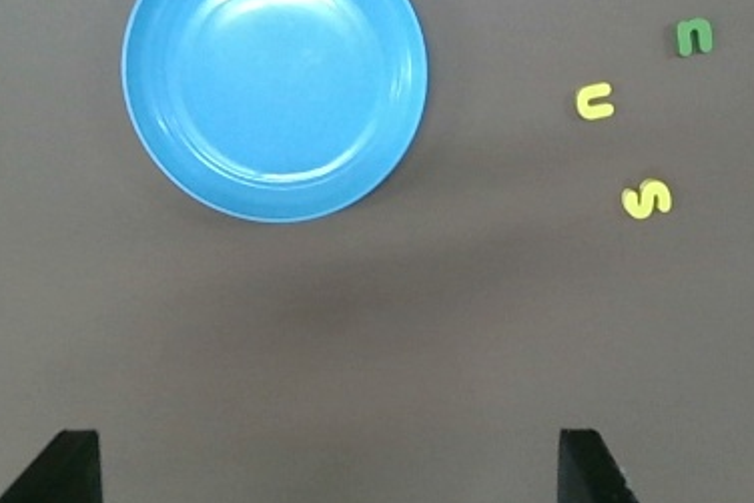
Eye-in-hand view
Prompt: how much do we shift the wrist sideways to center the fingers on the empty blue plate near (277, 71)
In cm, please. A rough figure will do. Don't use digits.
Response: Six centimetres to the left

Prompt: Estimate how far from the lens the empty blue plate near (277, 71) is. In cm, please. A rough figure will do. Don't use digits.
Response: Fifty-two centimetres

